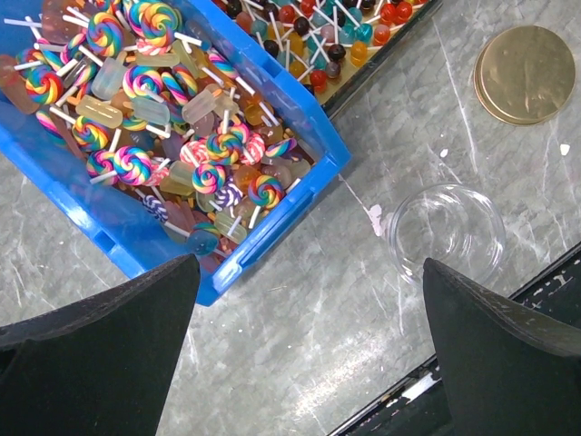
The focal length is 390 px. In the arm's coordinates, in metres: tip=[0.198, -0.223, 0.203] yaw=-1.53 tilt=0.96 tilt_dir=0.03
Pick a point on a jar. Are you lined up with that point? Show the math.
Jar: at (446, 232)
Spot straight below the gripper: (312, 256)
Offset right in the image ≈ 0.115 m
Offset up in the image ≈ 0.022 m
Image right, in the arm's axes = (cos(yaw), sin(yaw)) = (cos(-1.53), sin(-1.53)) = (0.041, -0.999)
Image up, in the arm's axes = (-sin(yaw), cos(yaw)) = (0.999, 0.041)
Move = offset right × image right + offset up × image up = 0.115 × (0.041, -0.999) + 0.022 × (0.999, 0.041) = (0.027, -0.114) m
Target = tip + move = (0.198, -0.223) + (0.027, -0.114) = (0.225, -0.337) m
Distance to move = √(0.027² + (-0.114)²) = 0.117 m
Lined up (within 0.02 m)? 0.117 ≥ 0.02, so no
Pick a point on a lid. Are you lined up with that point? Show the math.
Lid: at (524, 73)
Spot straight below the gripper: (312, 256)
Offset right in the image ≈ 0.178 m
Offset up in the image ≈ 0.158 m
Image right, in the arm's axes = (cos(yaw), sin(yaw)) = (cos(-1.53), sin(-1.53)) = (0.041, -0.999)
Image up, in the arm's axes = (-sin(yaw), cos(yaw)) = (0.999, 0.041)
Move = offset right × image right + offset up × image up = 0.178 × (0.041, -0.999) + 0.158 × (0.999, 0.041) = (0.165, -0.171) m
Target = tip + move = (0.198, -0.223) + (0.165, -0.171) = (0.363, -0.394) m
Distance to move = √(0.165² + (-0.171)²) = 0.238 m
Lined up (within 0.02 m)? 0.238 ≥ 0.02, so no
